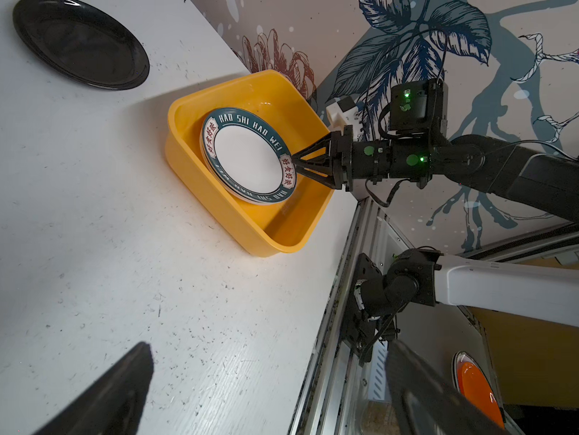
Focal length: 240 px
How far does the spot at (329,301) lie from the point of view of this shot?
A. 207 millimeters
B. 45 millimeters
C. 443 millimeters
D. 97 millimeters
C
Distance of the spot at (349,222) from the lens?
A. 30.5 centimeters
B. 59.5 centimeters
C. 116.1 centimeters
B
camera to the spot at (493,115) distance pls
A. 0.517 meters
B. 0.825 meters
A
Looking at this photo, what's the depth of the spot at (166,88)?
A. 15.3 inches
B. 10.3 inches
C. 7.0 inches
A
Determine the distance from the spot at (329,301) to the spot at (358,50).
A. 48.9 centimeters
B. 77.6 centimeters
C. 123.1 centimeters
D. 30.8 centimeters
A
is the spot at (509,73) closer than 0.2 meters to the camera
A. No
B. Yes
A
